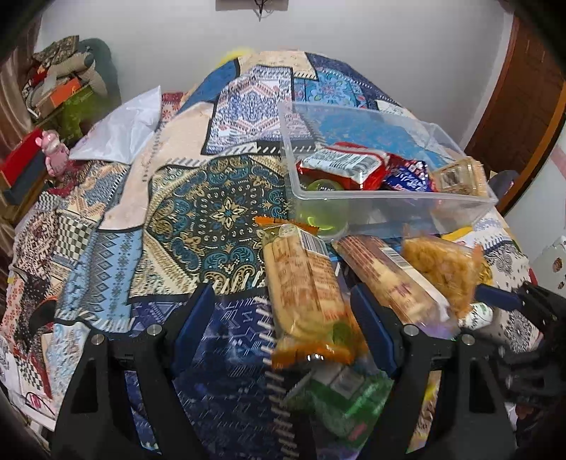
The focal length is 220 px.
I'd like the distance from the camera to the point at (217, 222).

The point at (217, 222) sits about 21.5 cm away.

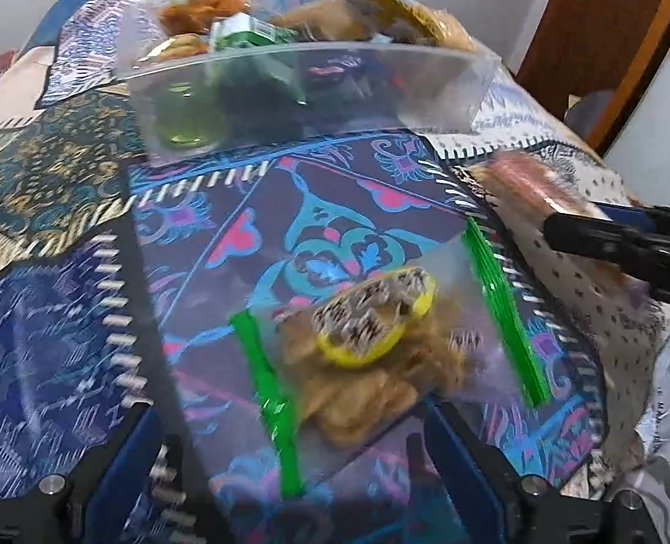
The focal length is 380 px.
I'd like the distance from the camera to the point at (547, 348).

The point at (547, 348) sits about 16.9 cm away.

